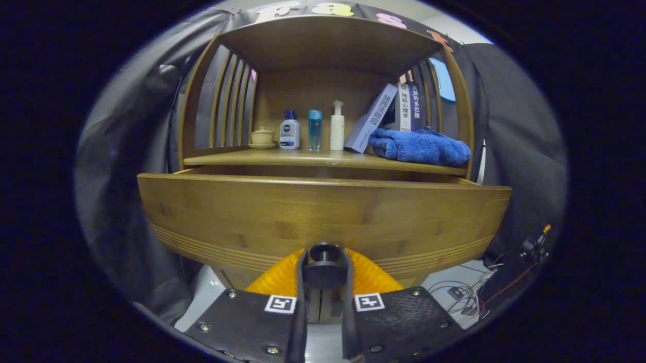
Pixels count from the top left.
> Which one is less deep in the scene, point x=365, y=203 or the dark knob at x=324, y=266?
the dark knob at x=324, y=266
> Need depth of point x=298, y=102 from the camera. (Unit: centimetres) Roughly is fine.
55 centimetres
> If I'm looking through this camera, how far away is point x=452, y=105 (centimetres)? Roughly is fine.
57 centimetres
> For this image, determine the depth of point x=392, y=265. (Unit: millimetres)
154 millimetres
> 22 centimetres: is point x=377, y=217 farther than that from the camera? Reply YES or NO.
NO
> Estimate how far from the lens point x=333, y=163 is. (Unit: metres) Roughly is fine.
0.23 metres
